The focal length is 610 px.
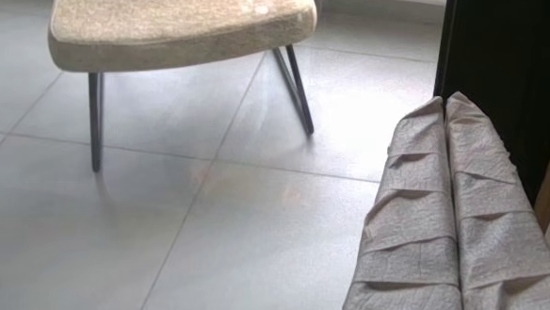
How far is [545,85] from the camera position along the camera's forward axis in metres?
0.488

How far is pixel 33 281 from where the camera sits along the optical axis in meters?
1.480

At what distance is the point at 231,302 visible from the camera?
4.517 ft

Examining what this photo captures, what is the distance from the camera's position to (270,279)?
1.411 m
